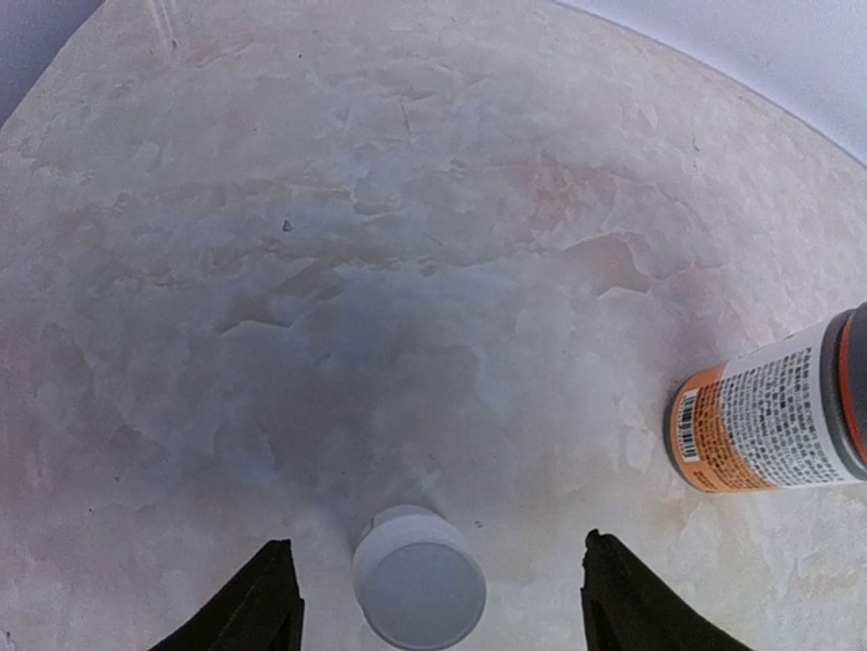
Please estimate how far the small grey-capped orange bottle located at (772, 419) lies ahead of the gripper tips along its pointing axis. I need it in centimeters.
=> 3.0
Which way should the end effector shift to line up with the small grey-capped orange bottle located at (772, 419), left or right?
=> right
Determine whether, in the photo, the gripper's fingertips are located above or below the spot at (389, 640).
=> above
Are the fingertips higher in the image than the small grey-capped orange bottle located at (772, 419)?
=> no
